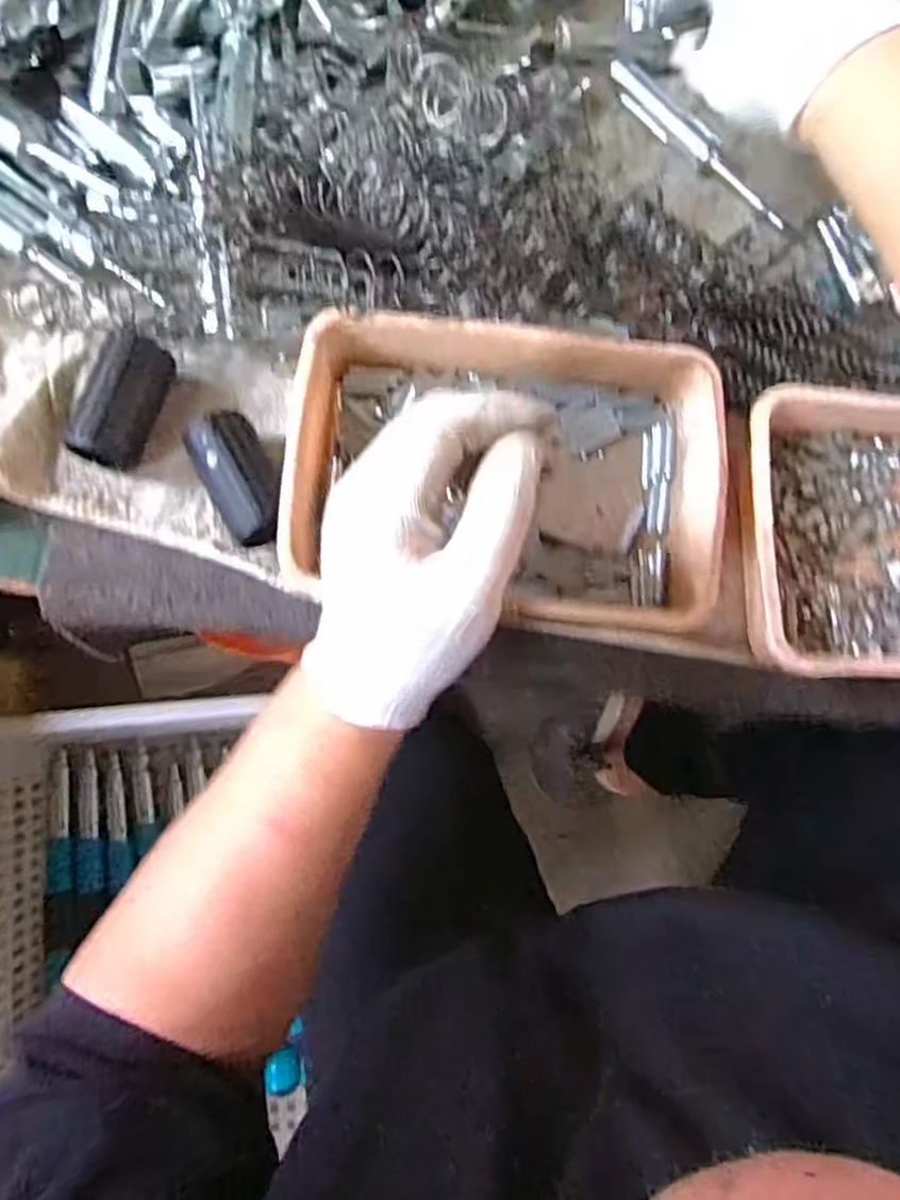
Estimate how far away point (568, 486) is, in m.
0.349
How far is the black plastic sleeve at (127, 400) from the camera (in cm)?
36.5
